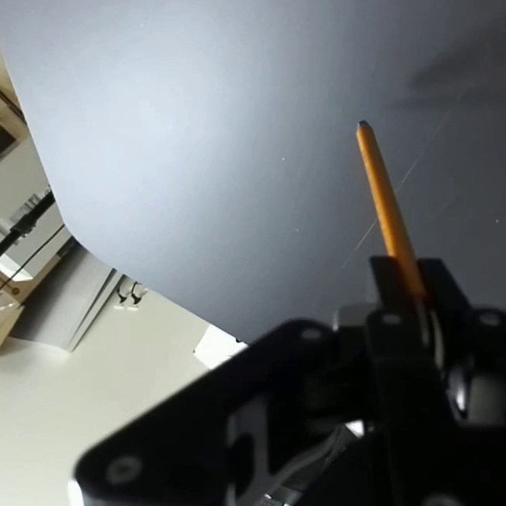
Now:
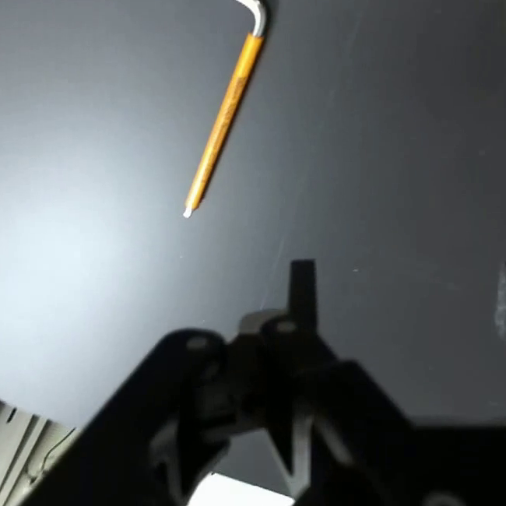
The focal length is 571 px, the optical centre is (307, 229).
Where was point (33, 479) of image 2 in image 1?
[123, 299]
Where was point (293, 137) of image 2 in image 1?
[454, 36]
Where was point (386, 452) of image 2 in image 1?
on the gripper
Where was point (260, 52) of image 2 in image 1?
out of view
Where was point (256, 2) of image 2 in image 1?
out of view
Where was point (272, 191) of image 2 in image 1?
[407, 101]
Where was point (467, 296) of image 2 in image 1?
out of view
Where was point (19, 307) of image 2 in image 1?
[105, 170]
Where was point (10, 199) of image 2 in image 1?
[98, 55]
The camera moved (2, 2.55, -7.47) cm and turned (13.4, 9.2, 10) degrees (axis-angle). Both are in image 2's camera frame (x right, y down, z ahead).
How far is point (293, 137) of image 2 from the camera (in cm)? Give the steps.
In image 1: (454, 36)
Lens distortion: small
Without the rotation = (454, 36) rotated by (-13.4, -9.2, -10) degrees = (333, 166)
Parallax in x = 333 - 293 = 40 px
Pixels from centre = 333 - 307 = 26 px
Depth = (focal length * move right - pixels from centre * move ahead) / parallax = (571 * 2 - 26 * (-7.47)) / 40 = (1142 - (-194.22)) / 40 = 1336.22 / 40 = 33.4 cm
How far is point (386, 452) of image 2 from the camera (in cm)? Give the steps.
In image 1: it moves with the camera, so can't triangulate
Depth ~ 7.9 cm
